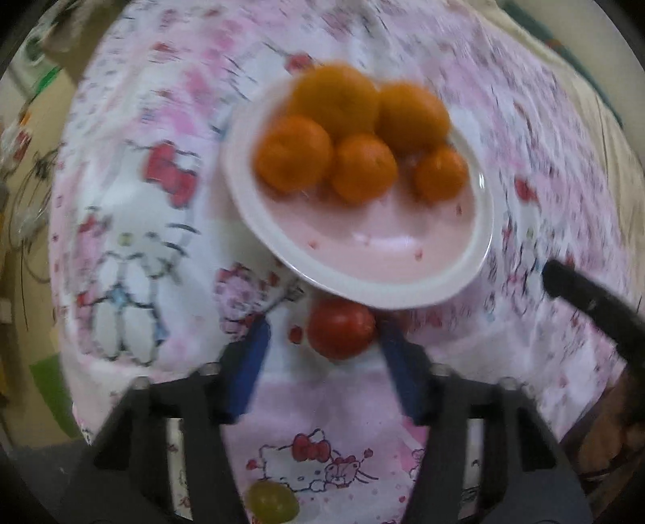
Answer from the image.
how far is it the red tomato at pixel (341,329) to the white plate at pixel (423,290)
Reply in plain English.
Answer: ~5.3 cm
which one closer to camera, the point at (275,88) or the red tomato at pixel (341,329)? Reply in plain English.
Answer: The red tomato at pixel (341,329) sits closer.
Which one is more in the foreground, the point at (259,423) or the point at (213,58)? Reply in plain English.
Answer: Going with the point at (259,423).
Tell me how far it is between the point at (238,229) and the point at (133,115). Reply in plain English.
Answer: approx 12.4 cm
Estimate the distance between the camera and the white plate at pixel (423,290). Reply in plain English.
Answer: Estimated at 13.1 cm.
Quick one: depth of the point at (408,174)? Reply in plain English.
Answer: That's 17.6 cm.
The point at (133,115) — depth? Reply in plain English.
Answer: 11.5 cm from the camera.
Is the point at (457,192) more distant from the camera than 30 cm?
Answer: no
